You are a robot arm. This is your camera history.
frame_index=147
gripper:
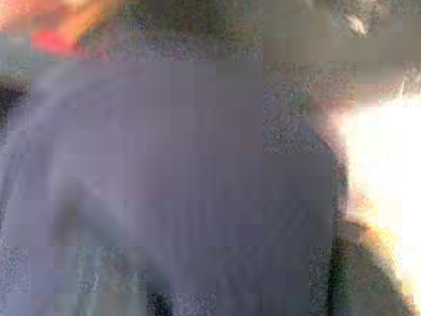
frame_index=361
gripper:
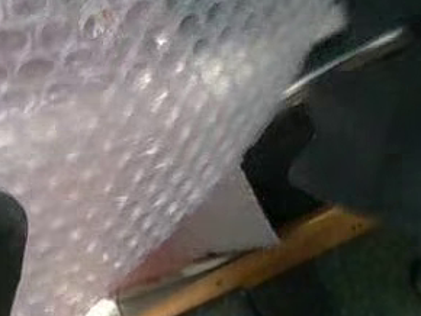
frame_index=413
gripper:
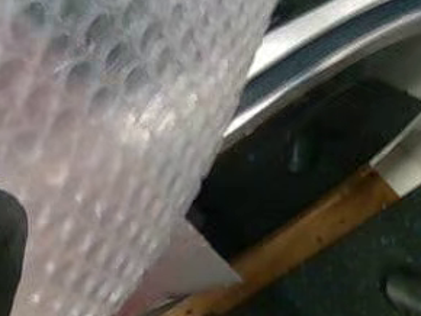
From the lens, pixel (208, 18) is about 17.1 centimeters away.
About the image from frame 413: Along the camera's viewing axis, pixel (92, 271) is 16.6 centimeters out.
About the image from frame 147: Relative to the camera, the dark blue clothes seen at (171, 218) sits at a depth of 6.9 centimeters.
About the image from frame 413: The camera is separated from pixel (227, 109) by 20.8 centimeters.
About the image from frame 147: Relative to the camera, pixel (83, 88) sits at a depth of 8.7 centimeters.
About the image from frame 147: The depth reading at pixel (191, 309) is 6.5 centimeters.
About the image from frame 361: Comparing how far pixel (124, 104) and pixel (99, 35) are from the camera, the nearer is pixel (99, 35).
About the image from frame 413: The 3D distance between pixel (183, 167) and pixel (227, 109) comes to 3.0 centimeters.
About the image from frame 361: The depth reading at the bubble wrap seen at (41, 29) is 11.4 centimeters.
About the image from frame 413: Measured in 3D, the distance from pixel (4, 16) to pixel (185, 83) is 7.8 centimeters.
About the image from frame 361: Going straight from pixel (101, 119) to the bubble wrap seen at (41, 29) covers 3.2 centimeters.
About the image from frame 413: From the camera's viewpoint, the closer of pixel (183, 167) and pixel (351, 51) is pixel (183, 167).
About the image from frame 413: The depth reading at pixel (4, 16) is 10.2 centimeters.
